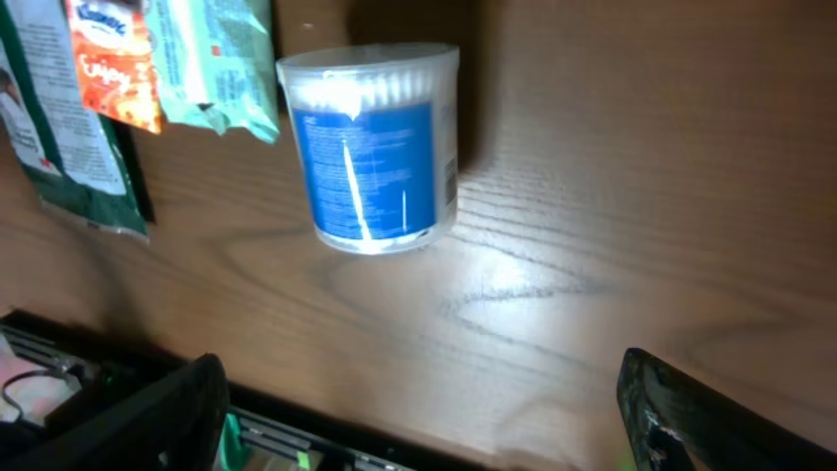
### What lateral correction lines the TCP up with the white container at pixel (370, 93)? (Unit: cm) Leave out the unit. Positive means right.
-1.6

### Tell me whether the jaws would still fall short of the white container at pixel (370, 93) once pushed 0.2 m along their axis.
nope

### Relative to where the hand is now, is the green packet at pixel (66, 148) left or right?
left

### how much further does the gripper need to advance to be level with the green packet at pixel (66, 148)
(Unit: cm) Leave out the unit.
24.0

